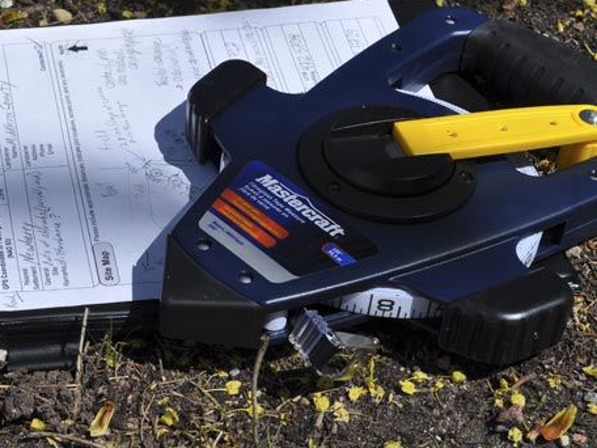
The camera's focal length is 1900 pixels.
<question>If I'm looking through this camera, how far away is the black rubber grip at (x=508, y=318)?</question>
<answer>85.4 centimetres</answer>
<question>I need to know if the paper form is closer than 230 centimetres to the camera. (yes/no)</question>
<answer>Yes</answer>
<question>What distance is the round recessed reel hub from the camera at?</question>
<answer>89.3 centimetres</answer>
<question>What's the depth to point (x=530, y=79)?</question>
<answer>96.8 centimetres</answer>
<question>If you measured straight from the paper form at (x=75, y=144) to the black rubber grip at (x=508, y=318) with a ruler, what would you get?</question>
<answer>25.8 centimetres</answer>
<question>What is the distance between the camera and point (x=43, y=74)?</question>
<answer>102.9 centimetres</answer>
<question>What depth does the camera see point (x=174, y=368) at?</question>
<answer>89.2 centimetres</answer>
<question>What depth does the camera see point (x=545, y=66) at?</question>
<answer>96.4 centimetres</answer>
